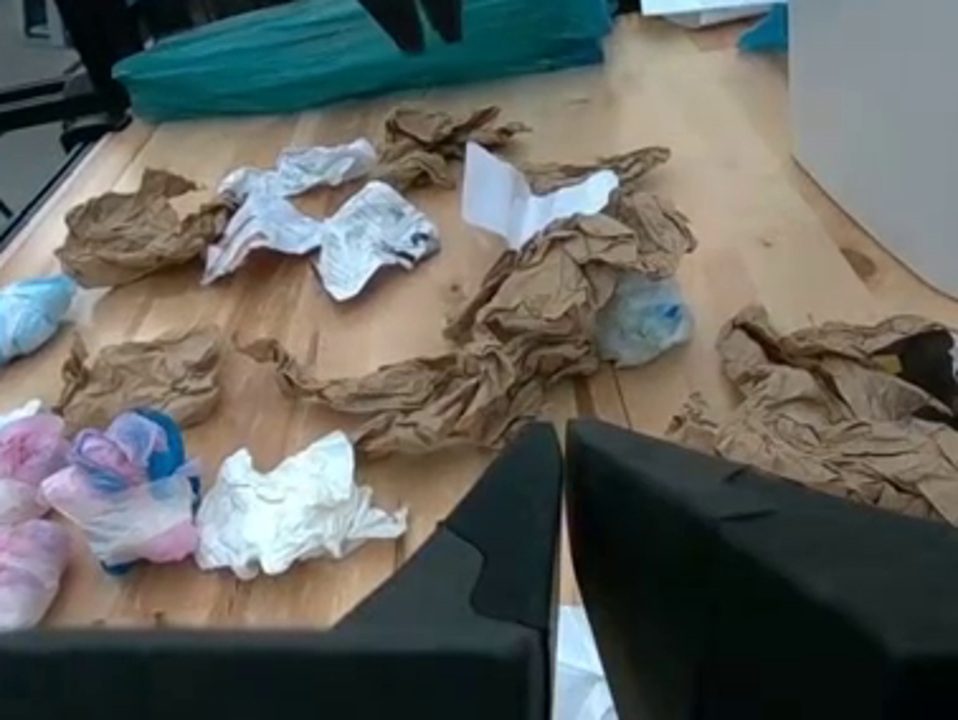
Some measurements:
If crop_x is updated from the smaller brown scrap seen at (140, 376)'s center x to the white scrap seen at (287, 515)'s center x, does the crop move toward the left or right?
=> right
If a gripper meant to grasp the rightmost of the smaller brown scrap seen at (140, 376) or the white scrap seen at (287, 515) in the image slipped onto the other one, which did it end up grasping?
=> the smaller brown scrap
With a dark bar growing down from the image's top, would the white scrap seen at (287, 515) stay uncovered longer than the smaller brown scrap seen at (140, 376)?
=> yes
